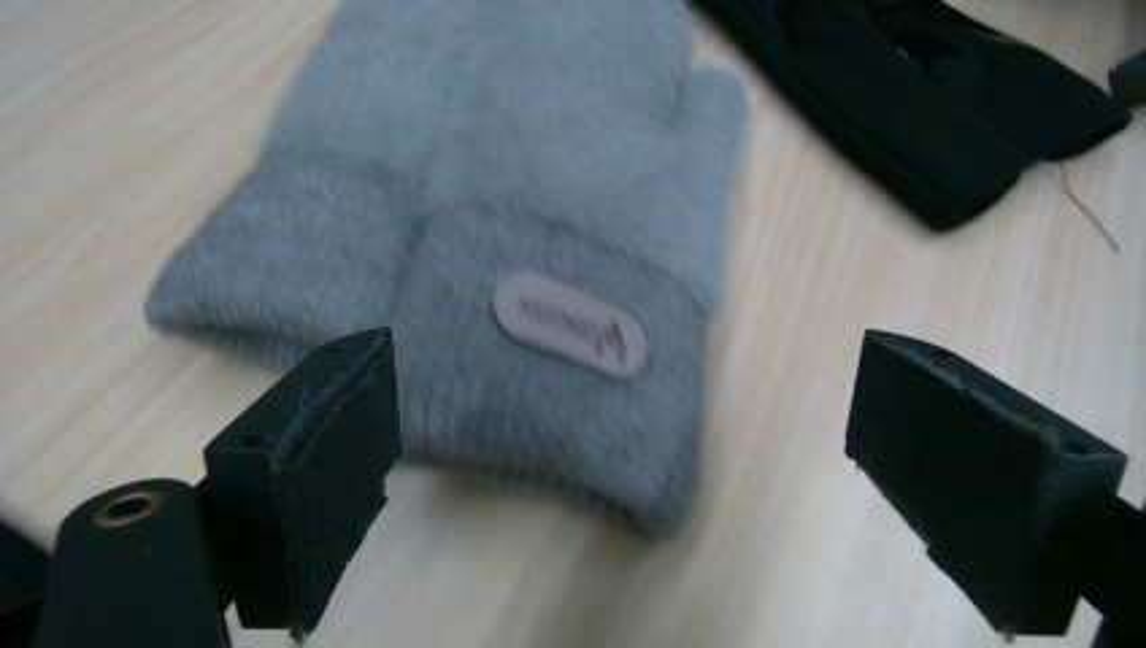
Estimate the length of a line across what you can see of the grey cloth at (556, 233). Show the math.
Actual span ≈ 14.6 cm
Endpoints: (269, 143), (720, 284)
Span in the image = √((720 − 269)² + (284 − 143)²) = 473 px
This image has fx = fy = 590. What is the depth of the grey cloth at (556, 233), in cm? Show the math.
Depth = focal length × actual span / span in the image = 590 × 14.6 / 473 = 18.2 cm
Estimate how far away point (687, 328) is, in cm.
15.9
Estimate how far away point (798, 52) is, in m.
0.231
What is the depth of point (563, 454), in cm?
13.5
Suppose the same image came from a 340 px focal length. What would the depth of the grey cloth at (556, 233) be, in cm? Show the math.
Depth = focal length × actual span / span in the image = 340 × 14.6 / 473 = 10.5 cm
